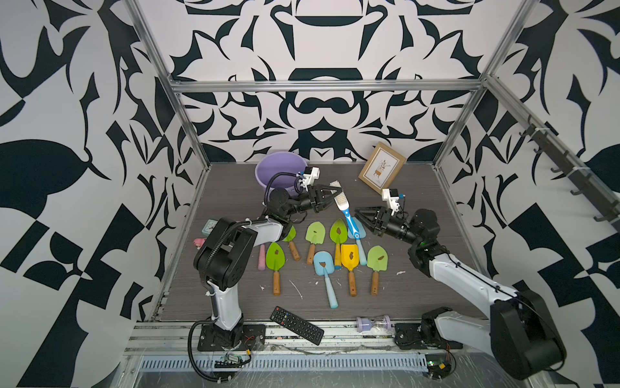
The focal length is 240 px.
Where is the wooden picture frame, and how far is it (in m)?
(384, 165), 1.083 m
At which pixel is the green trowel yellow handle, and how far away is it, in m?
(338, 230), 0.988 m
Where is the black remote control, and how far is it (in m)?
(301, 327), 0.758 m
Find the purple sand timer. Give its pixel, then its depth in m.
(362, 324), 0.749 m
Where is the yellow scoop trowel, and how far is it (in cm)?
(350, 253), 92.4 cm
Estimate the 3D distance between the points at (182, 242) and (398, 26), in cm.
112.9
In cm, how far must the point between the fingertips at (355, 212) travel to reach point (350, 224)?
4.1
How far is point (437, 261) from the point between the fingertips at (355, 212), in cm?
25.6
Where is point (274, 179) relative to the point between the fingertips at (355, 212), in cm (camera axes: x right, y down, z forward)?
-24.1, -9.8, -5.4
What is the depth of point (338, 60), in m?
0.884
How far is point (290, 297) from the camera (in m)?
0.841
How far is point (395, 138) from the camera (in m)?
1.169
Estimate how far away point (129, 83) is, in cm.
75.2
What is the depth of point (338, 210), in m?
0.761
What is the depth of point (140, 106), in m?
0.798
